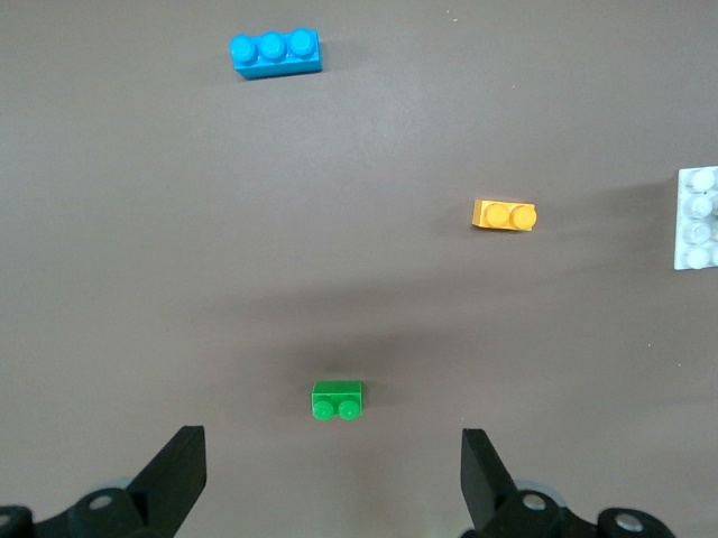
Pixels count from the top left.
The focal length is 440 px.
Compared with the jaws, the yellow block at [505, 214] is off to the right.
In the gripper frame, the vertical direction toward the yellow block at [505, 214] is up.
